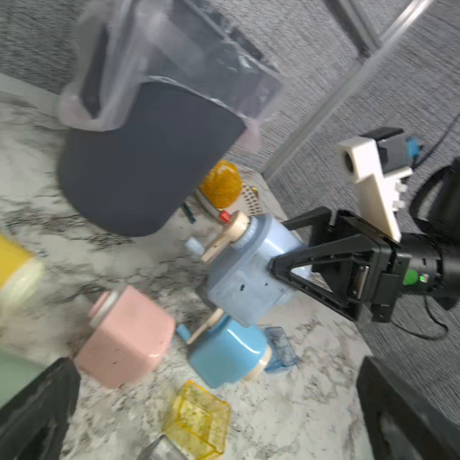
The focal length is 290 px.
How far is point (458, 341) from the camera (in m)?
0.611
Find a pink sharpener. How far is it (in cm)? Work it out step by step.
Pixel: (123, 349)
Opposite edges: (95, 379), (150, 299)
Size in pixels = √((150 − 95)² + (379 − 299)²) = 97 px
True size ≈ 8.7 cm
Depth = focal length × true size / size in pixels = 290 × 8.7 / 97 = 26.0 cm
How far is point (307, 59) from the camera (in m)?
0.744
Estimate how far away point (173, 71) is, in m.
0.268
